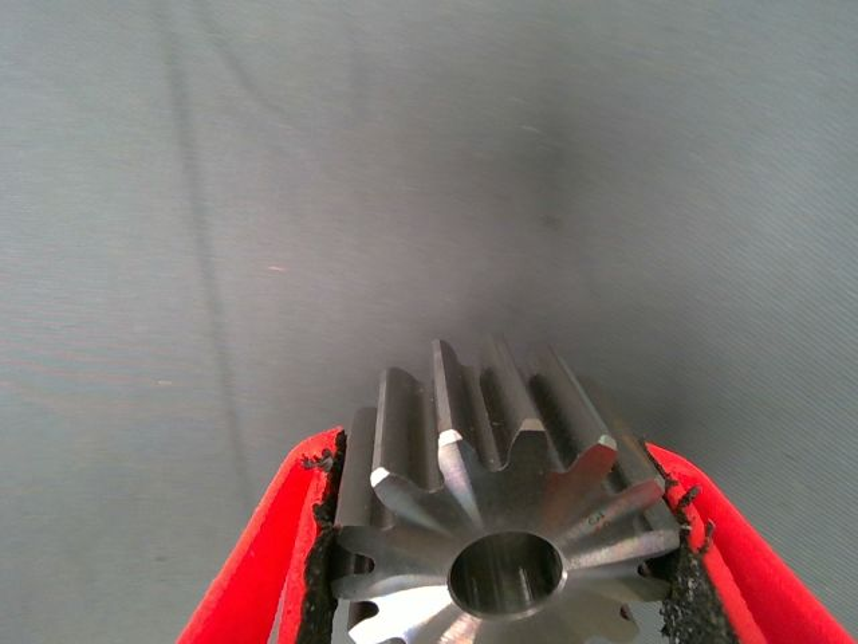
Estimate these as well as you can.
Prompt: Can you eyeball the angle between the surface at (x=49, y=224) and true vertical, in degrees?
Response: 90

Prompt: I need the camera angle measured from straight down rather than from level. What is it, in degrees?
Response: 16

